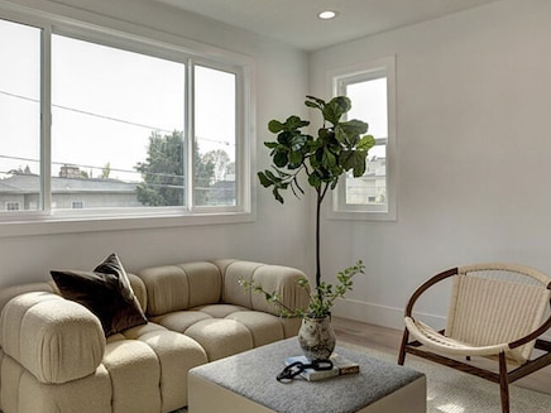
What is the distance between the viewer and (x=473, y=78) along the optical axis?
3.86 metres

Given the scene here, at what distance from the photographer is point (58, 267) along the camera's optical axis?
2957mm

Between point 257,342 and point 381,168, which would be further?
point 381,168

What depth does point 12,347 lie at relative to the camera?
222 centimetres

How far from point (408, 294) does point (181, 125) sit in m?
2.52

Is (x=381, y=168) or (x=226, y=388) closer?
(x=226, y=388)

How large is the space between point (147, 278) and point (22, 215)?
2.99 feet

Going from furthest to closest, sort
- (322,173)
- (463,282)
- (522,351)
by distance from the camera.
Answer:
(322,173) → (463,282) → (522,351)

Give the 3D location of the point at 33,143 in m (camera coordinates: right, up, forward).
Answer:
(-1.61, 0.42, 2.97)

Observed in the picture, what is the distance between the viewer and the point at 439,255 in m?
4.04

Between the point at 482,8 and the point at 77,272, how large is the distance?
3586 millimetres

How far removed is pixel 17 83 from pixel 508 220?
366cm

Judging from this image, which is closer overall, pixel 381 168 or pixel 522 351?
pixel 522 351

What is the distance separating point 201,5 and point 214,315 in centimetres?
241

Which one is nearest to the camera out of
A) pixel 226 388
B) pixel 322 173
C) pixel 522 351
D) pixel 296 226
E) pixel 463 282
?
pixel 226 388

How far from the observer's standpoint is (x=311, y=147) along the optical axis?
12.8 ft

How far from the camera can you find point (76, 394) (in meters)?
2.03

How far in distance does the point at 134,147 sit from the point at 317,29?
2.02 m

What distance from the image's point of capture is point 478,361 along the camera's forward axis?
337cm

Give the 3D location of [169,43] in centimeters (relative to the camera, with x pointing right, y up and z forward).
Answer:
(-85, 129, 367)

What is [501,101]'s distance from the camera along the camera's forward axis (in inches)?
146

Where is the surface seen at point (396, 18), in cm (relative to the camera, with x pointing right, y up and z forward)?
(101, 159, 405)

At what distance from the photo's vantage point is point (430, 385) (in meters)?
3.01
